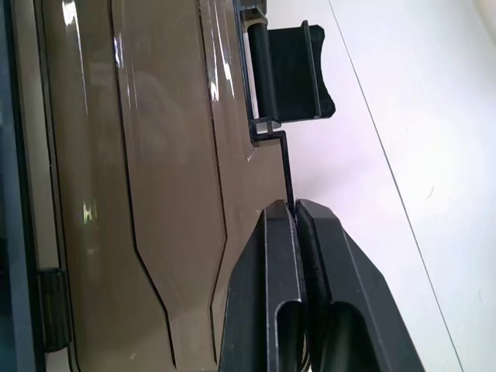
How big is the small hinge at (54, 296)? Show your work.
True size ≈ 2.8 cm
Endpoints: (52, 268), (58, 350)
Size in the image = √((58 − 52)² + (350 − 268)²) = 82 px
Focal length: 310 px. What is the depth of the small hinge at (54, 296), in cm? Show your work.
Depth = focal length × true size ÷ size in the image = 310 × 2.8 ÷ 82 = 10.6 cm
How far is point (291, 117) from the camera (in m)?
0.114
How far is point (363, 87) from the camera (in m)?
0.251
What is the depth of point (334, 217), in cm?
7.8
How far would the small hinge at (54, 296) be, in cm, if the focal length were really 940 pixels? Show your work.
Depth = focal length × true size ÷ size in the image = 940 × 2.8 ÷ 82 = 32.1 cm
